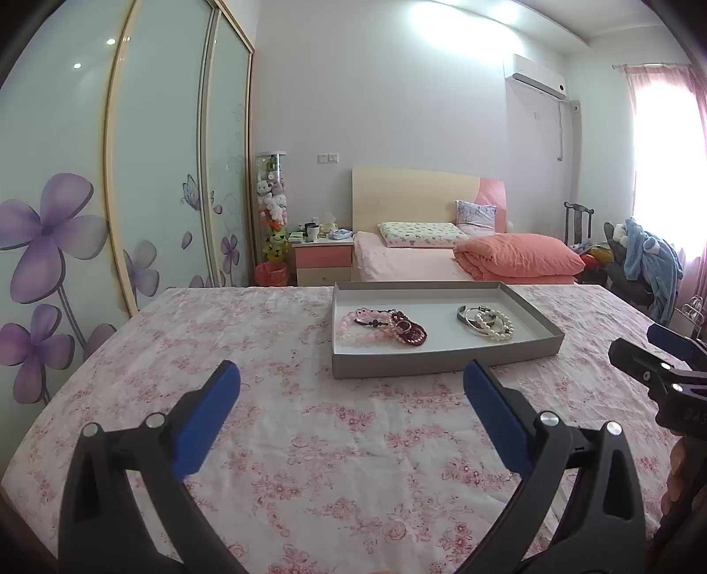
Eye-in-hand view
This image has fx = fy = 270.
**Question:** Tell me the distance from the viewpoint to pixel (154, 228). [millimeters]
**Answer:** I'd estimate 909 millimeters.

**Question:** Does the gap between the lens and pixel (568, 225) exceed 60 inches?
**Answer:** Yes

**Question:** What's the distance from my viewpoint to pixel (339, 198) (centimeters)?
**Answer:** It's about 224.6 centimeters away.

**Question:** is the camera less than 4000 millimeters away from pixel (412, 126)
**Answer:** Yes

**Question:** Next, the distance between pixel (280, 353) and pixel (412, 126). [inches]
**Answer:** Best guess: 92.5 inches.

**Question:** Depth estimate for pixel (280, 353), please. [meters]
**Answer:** About 0.336 meters.

